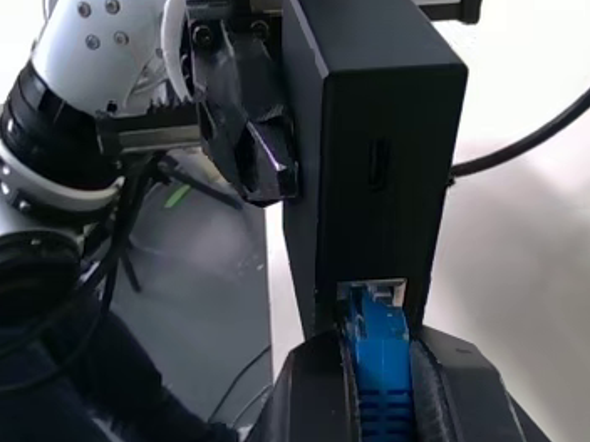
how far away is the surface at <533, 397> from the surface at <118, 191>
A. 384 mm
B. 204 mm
B.
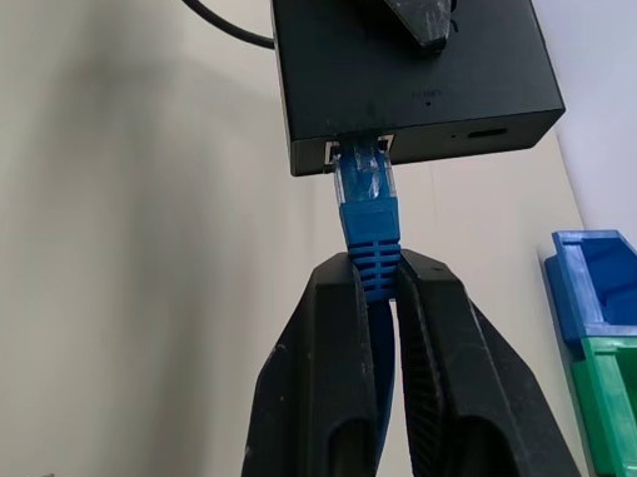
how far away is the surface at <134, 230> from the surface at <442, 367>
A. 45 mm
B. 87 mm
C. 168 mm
C.
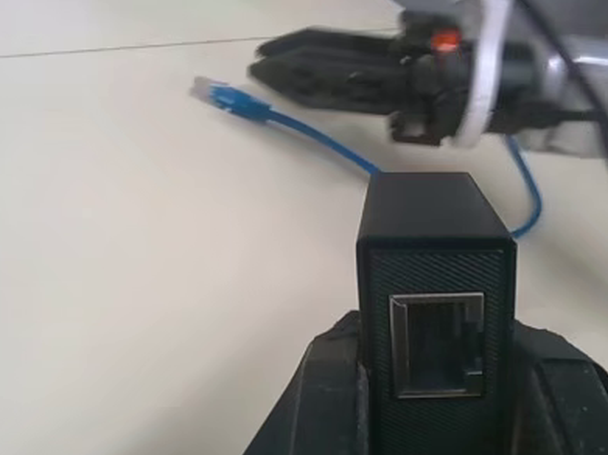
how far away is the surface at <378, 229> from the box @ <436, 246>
8 mm
